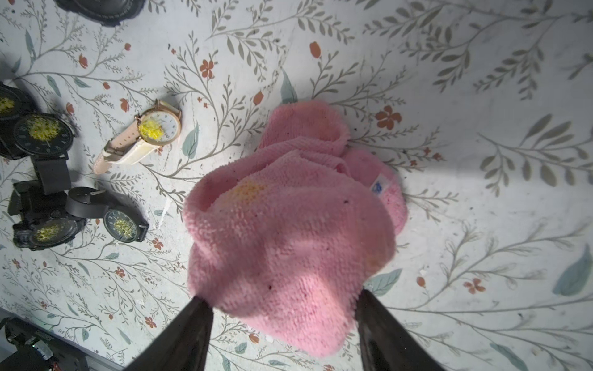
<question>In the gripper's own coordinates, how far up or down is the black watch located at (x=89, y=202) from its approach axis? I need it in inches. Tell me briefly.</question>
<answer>Move the gripper 1.0 inches down.</answer>
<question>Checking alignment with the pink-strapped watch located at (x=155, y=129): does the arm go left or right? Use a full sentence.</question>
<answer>Relative to my fingers, the pink-strapped watch located at (x=155, y=129) is on my left.</answer>
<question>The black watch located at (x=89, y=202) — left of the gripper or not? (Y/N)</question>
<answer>Y</answer>
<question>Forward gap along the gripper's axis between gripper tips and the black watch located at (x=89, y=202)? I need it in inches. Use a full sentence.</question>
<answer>The fingertips would draw level with the black watch located at (x=89, y=202) after a forward move of 4.6 inches.</answer>
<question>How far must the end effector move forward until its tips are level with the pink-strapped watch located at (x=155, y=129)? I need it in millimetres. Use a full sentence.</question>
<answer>Depth-wise, along the approach, the pink-strapped watch located at (x=155, y=129) lies in front of the fingers by 107 millimetres.</answer>
